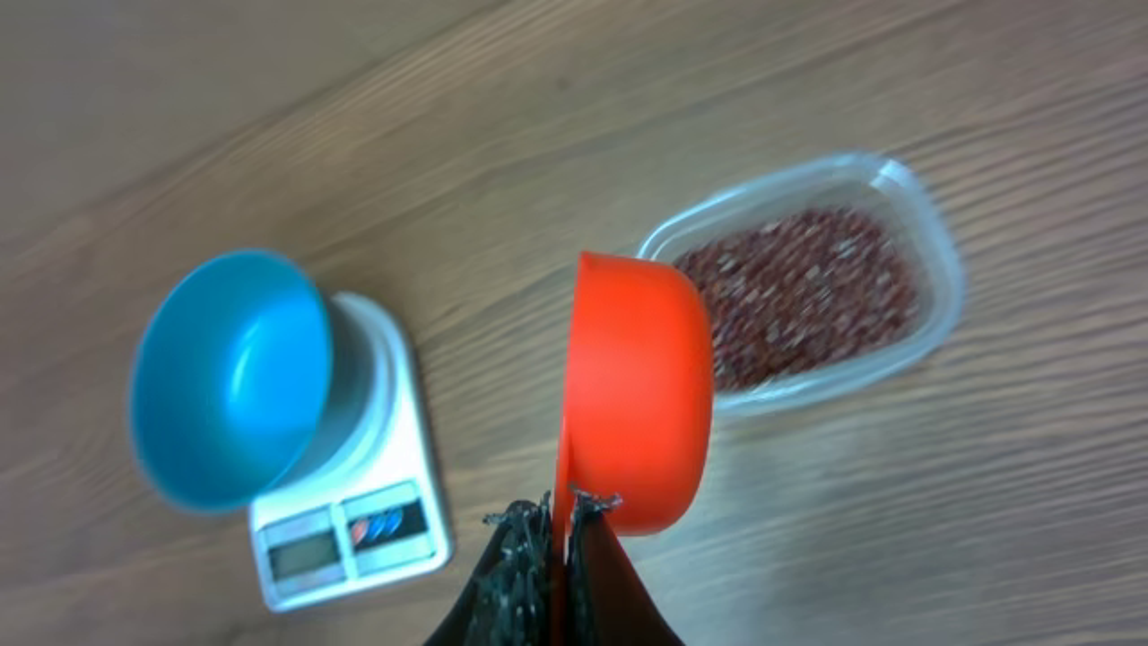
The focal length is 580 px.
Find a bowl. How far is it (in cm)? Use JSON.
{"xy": [237, 352], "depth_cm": 43.9}
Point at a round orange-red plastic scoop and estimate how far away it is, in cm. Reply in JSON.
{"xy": [639, 368], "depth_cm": 10.2}
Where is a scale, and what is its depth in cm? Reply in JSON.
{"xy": [348, 526], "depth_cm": 41.3}
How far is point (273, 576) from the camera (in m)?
0.426
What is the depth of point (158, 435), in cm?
39.3
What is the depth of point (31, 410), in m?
0.576
